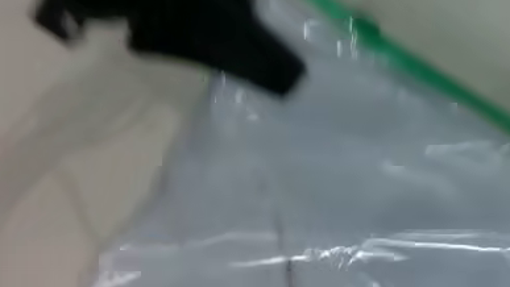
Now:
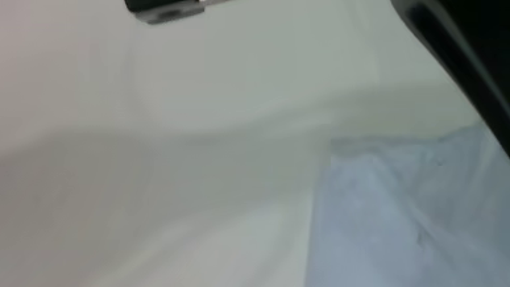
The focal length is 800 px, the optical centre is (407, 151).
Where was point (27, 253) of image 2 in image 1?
out of view
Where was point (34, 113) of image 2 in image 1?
out of view
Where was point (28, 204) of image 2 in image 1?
out of view
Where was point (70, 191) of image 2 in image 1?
out of view
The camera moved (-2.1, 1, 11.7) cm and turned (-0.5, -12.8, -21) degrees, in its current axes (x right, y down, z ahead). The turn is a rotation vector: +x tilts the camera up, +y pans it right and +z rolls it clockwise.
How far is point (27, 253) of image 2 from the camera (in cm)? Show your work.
Match in image 1: out of view, so can't triangulate
Depth by eye ≈ 39.8 cm
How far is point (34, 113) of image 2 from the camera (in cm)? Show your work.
Match in image 1: out of view, so can't triangulate
Depth by eye ≈ 46.0 cm
